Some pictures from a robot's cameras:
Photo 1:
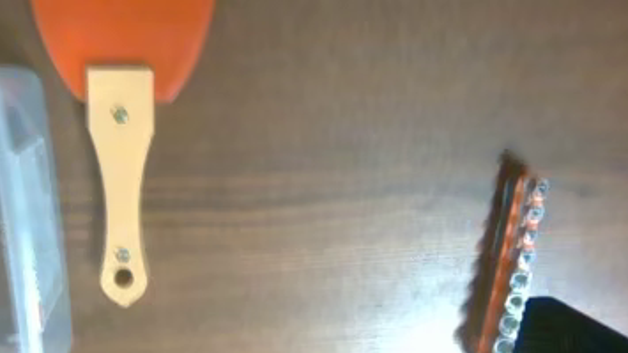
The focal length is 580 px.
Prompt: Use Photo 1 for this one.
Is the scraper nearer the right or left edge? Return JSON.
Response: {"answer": "left"}

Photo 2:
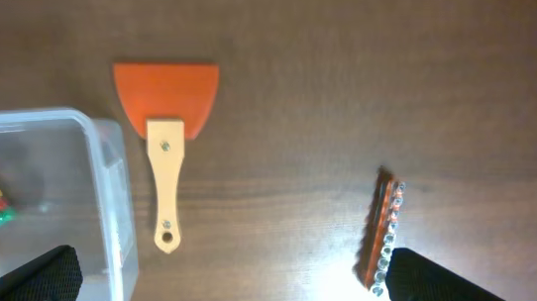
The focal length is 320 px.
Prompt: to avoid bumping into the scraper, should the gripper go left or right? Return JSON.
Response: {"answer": "right"}

